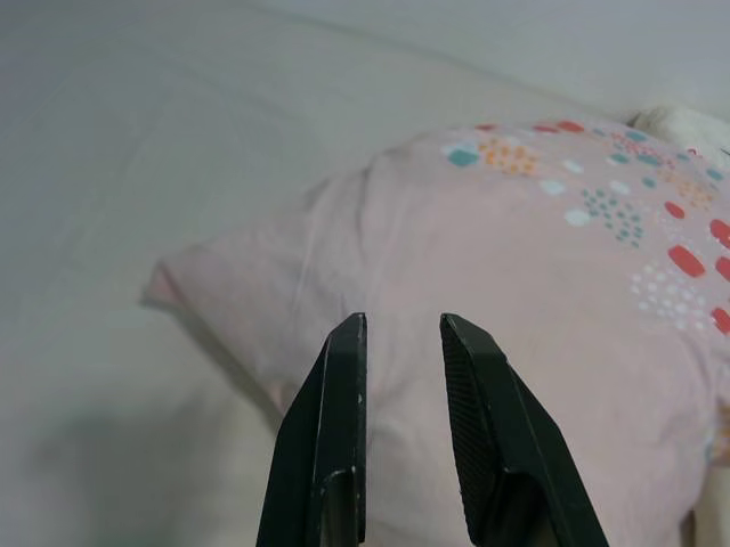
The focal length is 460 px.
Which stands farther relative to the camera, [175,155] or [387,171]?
[175,155]

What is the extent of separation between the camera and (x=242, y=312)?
33.0 centimetres

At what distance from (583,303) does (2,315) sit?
0.484m

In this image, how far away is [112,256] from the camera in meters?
0.459

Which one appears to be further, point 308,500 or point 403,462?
point 403,462

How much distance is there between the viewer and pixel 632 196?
398mm

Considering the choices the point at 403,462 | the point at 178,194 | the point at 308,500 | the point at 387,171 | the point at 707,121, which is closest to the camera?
the point at 308,500

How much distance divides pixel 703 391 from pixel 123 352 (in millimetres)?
452

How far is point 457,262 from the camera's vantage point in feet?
1.062

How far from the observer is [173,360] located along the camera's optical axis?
0.400 m

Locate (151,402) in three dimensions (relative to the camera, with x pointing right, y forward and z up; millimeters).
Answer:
(-177, 377, -110)

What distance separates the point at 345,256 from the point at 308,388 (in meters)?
0.240

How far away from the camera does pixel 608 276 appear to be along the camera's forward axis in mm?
339

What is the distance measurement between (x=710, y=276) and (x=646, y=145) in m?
0.191

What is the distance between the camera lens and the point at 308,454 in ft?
0.231

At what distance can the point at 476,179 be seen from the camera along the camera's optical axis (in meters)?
0.373

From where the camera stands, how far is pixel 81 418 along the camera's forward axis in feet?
1.197

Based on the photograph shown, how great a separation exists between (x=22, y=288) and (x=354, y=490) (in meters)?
0.480

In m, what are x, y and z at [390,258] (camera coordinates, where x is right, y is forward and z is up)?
(0.017, 0.321, 0.007)

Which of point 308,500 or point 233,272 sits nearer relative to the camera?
point 308,500

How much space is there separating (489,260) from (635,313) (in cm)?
11.0

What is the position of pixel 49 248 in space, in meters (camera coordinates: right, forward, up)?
(-0.316, 0.457, 0.020)

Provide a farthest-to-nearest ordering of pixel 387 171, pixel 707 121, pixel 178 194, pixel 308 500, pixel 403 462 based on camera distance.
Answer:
pixel 707 121
pixel 178 194
pixel 387 171
pixel 403 462
pixel 308 500
